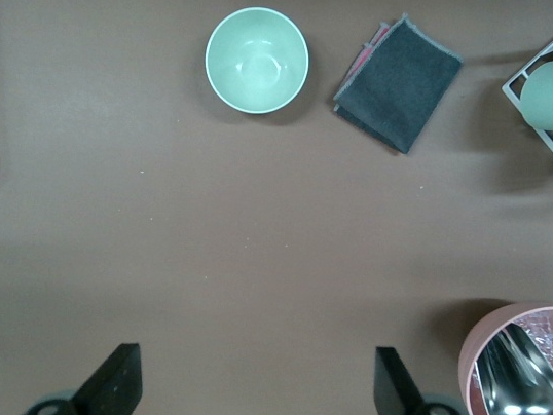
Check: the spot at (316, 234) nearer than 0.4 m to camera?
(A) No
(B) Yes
(A)
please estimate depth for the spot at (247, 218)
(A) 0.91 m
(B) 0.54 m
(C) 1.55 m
(B)
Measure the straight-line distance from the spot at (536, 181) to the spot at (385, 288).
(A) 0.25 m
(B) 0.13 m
(A)
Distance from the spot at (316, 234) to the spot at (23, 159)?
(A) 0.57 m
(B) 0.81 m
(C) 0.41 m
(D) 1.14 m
(C)
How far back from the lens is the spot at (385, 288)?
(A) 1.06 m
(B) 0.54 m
(B)
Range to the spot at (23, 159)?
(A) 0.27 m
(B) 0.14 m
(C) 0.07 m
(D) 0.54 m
(D)
